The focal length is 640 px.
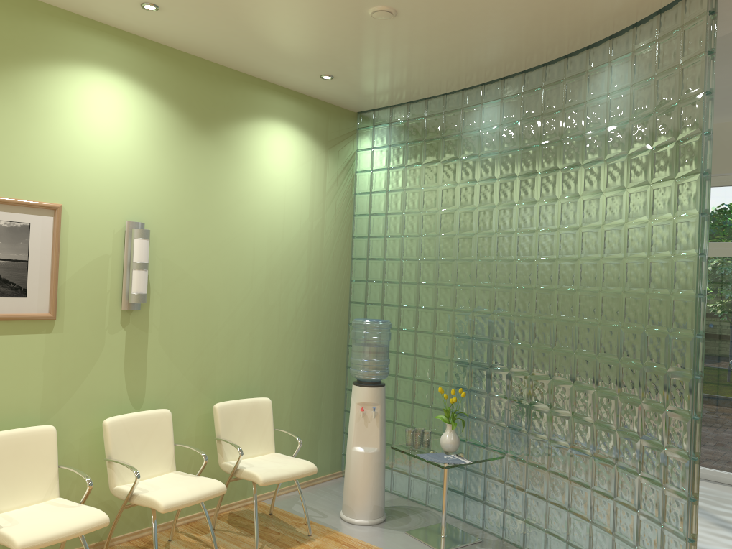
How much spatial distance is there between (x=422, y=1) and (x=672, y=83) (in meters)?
1.41

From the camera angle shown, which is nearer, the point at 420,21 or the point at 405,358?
the point at 420,21

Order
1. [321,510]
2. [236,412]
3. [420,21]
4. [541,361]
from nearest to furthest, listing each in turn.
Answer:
1. [420,21]
2. [541,361]
3. [236,412]
4. [321,510]

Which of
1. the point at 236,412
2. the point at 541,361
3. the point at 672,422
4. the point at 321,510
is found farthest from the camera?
the point at 321,510

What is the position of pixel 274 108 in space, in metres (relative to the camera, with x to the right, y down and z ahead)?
(-0.73, -1.33, 5.12)

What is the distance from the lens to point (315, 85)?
5.10 m

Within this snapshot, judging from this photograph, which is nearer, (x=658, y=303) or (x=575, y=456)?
(x=658, y=303)

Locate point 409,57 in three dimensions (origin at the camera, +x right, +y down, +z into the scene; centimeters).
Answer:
(30, -149, 438)

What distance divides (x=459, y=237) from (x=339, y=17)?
196 cm

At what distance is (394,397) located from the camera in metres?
5.46

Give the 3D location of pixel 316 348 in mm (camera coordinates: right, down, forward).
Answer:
(-432, 643, 5559)

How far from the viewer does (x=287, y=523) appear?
467cm

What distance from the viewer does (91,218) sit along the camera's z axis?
3998 millimetres

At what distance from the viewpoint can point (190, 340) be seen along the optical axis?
4.57 m

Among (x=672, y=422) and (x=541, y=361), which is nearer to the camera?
(x=672, y=422)

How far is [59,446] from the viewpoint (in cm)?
388

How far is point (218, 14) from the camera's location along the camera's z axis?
12.5ft

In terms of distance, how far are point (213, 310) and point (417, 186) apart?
6.45ft

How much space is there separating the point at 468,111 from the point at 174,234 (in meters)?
2.43

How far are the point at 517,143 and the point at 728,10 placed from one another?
1.52 m

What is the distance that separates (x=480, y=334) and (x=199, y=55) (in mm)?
2885

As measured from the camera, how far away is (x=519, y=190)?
455 centimetres

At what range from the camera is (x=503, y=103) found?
472 cm
